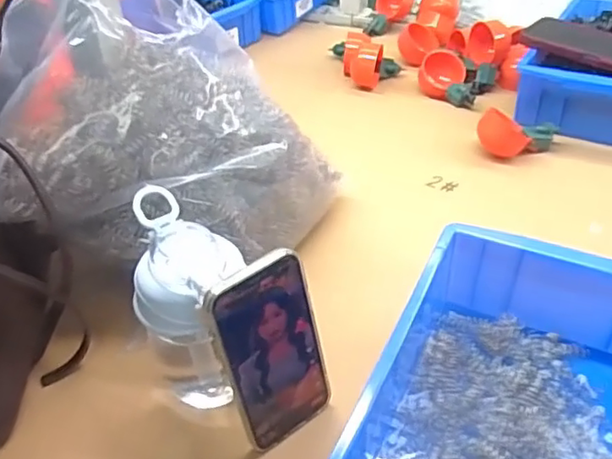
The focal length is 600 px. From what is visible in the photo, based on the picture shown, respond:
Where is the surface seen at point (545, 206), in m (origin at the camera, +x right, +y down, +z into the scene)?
(0.262, -0.025, 0.670)

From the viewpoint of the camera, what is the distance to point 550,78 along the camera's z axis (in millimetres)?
761

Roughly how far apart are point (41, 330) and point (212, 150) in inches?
8.21

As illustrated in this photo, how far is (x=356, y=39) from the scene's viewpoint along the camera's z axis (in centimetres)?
90.7

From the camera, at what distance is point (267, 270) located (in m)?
0.390

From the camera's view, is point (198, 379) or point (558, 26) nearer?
point (198, 379)

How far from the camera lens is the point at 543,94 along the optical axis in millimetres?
769

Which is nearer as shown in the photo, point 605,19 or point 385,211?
point 385,211

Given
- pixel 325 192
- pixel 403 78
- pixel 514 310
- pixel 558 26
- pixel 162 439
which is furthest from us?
pixel 403 78

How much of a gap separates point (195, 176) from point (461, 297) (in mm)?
250

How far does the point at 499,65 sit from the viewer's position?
89.2cm

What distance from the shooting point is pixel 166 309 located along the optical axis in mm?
399

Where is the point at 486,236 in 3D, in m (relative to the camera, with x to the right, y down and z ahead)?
(0.144, 0.005, 0.486)

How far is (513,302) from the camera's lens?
0.506 metres

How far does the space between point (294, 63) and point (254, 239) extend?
0.508 m

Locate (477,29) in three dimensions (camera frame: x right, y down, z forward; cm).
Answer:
(24.8, -29.1, 89.2)

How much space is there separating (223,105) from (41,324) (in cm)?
24.1

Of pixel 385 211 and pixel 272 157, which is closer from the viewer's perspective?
pixel 272 157

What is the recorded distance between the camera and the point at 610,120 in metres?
0.747

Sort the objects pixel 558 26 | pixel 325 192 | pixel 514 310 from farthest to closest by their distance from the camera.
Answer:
1. pixel 558 26
2. pixel 325 192
3. pixel 514 310

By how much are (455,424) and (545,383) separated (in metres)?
0.078

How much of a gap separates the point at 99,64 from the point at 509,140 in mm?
473

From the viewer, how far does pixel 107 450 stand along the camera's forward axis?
0.434 meters
